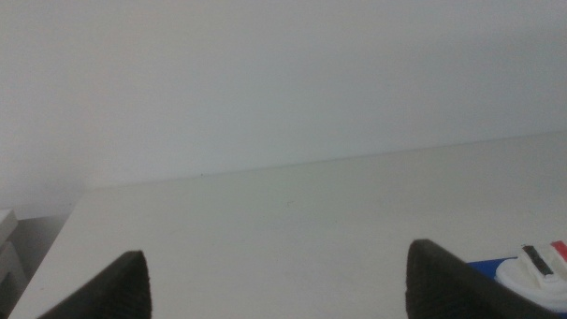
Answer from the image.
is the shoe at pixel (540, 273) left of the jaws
No.
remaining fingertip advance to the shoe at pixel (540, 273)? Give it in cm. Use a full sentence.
The along-axis distance from the fingertips to the shoe at pixel (540, 273) works out to 20.8 cm.
